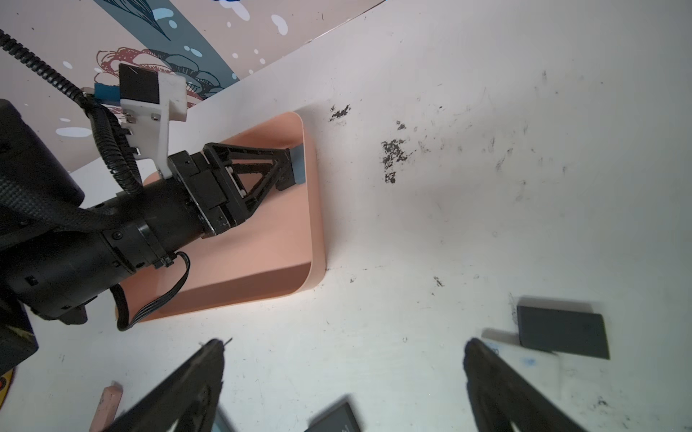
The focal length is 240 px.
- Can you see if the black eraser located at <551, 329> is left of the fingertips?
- No.
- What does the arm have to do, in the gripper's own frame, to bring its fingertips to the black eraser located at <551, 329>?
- Right by 13.8 centimeters, then down by 4.9 centimeters, then forward by 5.2 centimeters.
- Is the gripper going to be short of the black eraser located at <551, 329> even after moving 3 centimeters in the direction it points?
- Yes.
